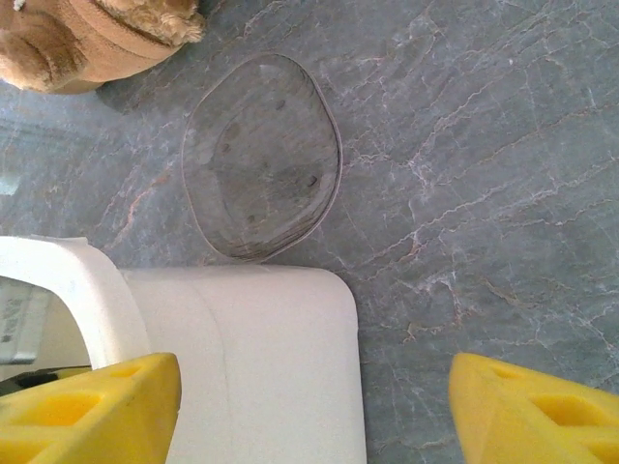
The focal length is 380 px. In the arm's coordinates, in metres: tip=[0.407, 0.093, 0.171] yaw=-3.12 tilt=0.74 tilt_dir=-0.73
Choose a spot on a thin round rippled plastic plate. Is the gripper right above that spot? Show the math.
Thin round rippled plastic plate: pixel (263, 145)
Going straight down, the gripper lands at: (457, 295)
Offset right in the image ~ -0.143 m
Offset up in the image ~ 0.105 m
Image right, in the arm's axes = (cos(yaw), sin(yaw)) = (cos(-3.12), sin(-3.12)) = (-1.000, -0.022)
Image up, in the arm's axes = (-sin(yaw), cos(yaw)) = (0.022, -1.000)
Move = offset right * image right + offset up * image up = -0.143 * (-1.000, -0.022) + 0.105 * (0.022, -1.000) = (0.145, -0.102) m
Target = tip + move = (0.407, 0.093) + (0.145, -0.102) = (0.552, -0.009) m
Length of the move = sqrt(0.145**2 + (-0.102)**2) = 0.177 m
Lined up (within 0.02 m)? 0.177 >= 0.02, so no
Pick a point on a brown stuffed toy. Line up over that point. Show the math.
Brown stuffed toy: pixel (61, 45)
Going straight down, the gripper lands at: (457, 295)
Offset right in the image ~ -0.271 m
Offset up in the image ~ 0.182 m
Image right, in the arm's axes = (cos(yaw), sin(yaw)) = (cos(-3.12), sin(-3.12)) = (-1.000, -0.022)
Image up, in the arm's axes = (-sin(yaw), cos(yaw)) = (0.022, -1.000)
Move = offset right * image right + offset up * image up = -0.271 * (-1.000, -0.022) + 0.182 * (0.022, -1.000) = (0.275, -0.176) m
Target = tip + move = (0.407, 0.093) + (0.275, -0.176) = (0.682, -0.083) m
Length of the move = sqrt(0.275**2 + (-0.176)**2) = 0.326 m
Lined up to begin with (within 0.02 m)? 0.326 >= 0.02, so no
